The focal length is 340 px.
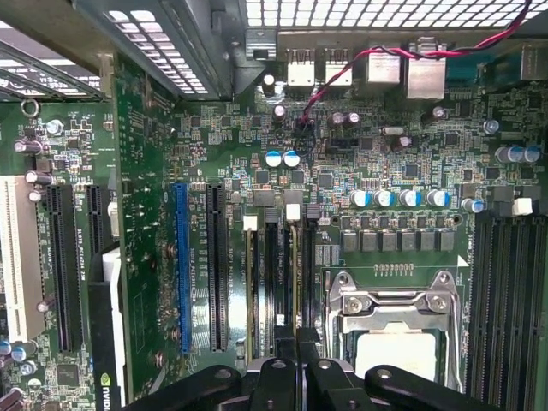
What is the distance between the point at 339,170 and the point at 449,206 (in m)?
0.064

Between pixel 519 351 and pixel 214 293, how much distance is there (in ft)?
0.569

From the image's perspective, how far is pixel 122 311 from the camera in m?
0.116

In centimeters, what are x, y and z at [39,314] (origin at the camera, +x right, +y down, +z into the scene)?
(-12.5, 5.6, 18.0)

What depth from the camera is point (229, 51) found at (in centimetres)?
15.9

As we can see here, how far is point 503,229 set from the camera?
0.589ft

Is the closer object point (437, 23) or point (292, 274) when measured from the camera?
point (437, 23)

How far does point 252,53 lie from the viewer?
0.149m

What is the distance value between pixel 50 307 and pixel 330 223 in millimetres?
155

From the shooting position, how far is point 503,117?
17.9 centimetres

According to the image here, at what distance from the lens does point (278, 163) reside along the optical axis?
0.172 meters

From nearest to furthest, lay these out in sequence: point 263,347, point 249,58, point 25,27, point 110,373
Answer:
point 25,27 → point 110,373 → point 249,58 → point 263,347

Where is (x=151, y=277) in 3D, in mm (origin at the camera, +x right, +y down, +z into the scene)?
(-48, 27, 134)

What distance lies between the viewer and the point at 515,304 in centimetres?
18.4

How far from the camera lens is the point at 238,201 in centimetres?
17.9

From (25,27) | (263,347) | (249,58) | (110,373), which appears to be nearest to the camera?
(25,27)

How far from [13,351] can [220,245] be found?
0.125 meters

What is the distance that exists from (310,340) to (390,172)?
0.096 meters

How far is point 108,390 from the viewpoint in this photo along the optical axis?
0.385ft

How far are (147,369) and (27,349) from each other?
0.101 meters

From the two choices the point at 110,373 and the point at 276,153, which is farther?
the point at 276,153

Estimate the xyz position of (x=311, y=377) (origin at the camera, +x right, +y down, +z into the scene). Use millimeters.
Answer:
(13, 55, 111)

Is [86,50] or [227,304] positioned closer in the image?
[86,50]
